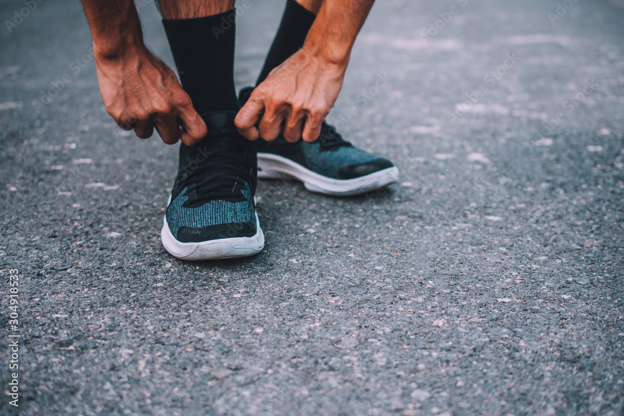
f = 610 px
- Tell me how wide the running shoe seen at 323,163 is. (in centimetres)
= 9
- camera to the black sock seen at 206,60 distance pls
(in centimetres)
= 66
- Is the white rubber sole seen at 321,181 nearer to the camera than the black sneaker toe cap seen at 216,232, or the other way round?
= black sneaker toe cap
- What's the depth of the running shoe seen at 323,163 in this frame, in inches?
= 30
